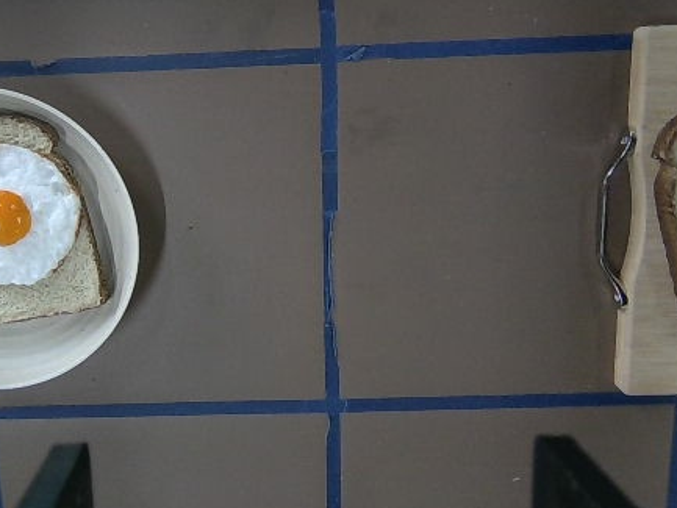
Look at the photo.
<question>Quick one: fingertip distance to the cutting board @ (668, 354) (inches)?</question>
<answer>16.0 inches</answer>
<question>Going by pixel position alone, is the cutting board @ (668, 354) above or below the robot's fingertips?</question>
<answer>above</answer>
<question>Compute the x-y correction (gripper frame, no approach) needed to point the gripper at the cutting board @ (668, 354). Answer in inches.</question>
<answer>right by 10.1 inches, down by 3.2 inches</answer>
